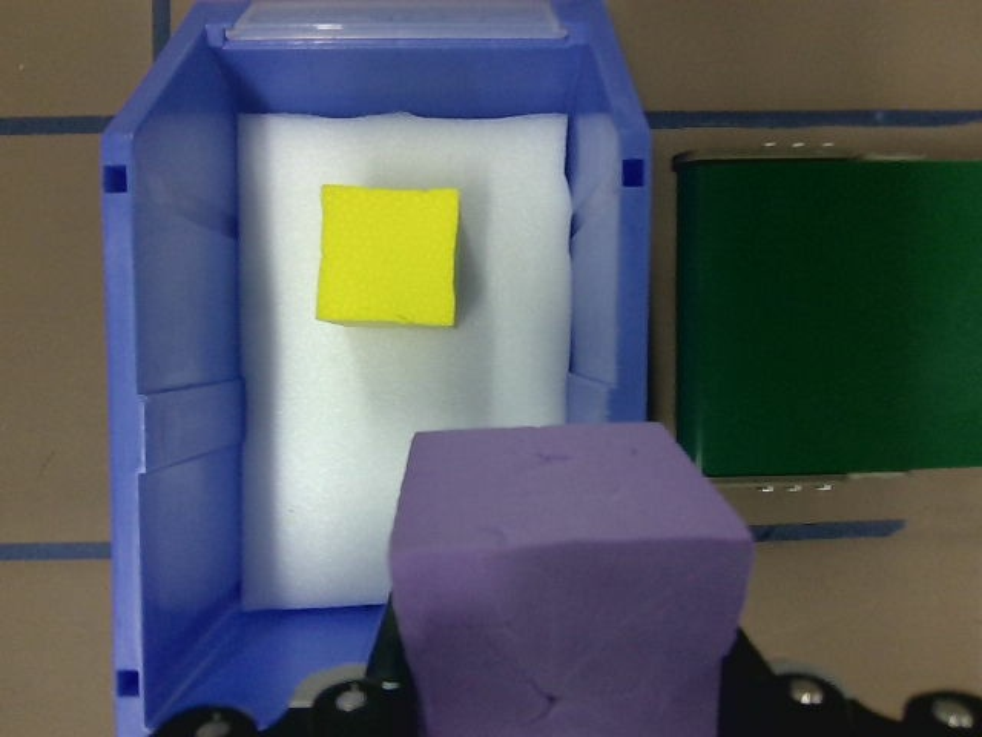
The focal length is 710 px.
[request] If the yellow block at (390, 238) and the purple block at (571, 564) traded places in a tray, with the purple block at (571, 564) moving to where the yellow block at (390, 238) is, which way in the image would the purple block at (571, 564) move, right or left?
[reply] left
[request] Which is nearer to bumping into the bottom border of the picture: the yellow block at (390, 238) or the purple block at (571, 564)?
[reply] the purple block
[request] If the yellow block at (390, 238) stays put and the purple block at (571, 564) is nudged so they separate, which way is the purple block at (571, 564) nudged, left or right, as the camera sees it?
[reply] right
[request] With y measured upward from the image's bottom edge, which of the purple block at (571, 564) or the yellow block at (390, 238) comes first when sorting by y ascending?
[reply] the purple block
